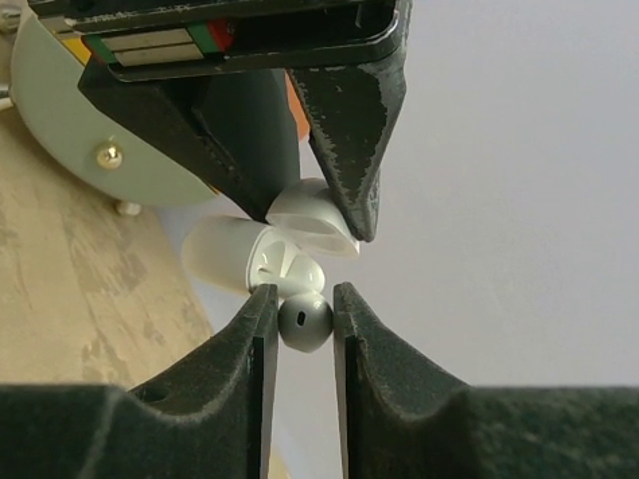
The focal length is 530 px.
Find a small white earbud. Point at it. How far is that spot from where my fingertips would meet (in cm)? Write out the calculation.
Where the fingertips would meet: pixel (304, 293), depth ~ 15.0 cm
Small white earbud: pixel (304, 314), depth ~ 13.8 cm
Ahead = object depth - fingertip depth = 13.8 - 15.0 = -1.2 cm
Right of the fingertips ~ 0.0 cm
Down from the fingertips ~ 0.4 cm
Straight-line distance = sqrt(ahead**2 + right**2 + down**2) = sqrt((-1.2)**2 + 0.0**2 + 0.4**2) = 1.3 cm
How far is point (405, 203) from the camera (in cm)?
56.7
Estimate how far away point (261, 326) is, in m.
0.11
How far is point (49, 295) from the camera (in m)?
0.37
